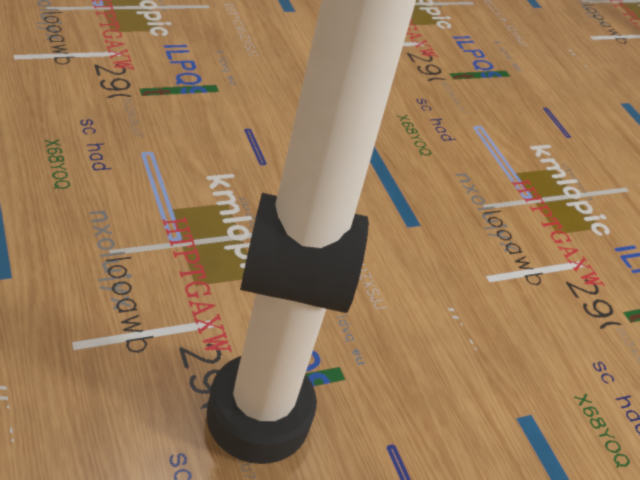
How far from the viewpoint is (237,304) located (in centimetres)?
71.1

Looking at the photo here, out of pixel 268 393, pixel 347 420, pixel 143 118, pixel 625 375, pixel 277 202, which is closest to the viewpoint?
pixel 277 202

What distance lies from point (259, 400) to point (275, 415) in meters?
0.021

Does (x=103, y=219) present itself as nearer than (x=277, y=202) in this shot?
No

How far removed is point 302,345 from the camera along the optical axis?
538 millimetres

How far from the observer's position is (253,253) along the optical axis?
47.4 cm

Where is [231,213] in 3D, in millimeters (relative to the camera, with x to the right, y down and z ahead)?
(-83, -25, 785)

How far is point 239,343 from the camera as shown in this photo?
68.3 centimetres

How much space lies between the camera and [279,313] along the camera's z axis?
513 mm

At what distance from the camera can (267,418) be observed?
0.595m

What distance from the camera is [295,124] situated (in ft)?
1.495

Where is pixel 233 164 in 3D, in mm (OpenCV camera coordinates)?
(-87, -76, 834)

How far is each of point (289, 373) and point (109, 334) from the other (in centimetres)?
18.2

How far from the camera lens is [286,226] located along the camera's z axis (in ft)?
1.558

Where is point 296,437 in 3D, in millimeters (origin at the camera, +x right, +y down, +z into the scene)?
(-17, 142, 598)

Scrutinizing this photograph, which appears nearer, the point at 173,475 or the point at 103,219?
the point at 173,475

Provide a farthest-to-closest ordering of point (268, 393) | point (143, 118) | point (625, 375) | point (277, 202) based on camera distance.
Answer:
1. point (143, 118)
2. point (625, 375)
3. point (268, 393)
4. point (277, 202)

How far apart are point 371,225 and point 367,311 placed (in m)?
0.110

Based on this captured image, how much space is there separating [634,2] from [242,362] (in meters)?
0.993

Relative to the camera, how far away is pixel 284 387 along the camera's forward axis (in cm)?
56.8

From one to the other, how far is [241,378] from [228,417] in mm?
33

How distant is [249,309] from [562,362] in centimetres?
28.2

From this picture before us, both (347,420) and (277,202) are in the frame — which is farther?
(347,420)
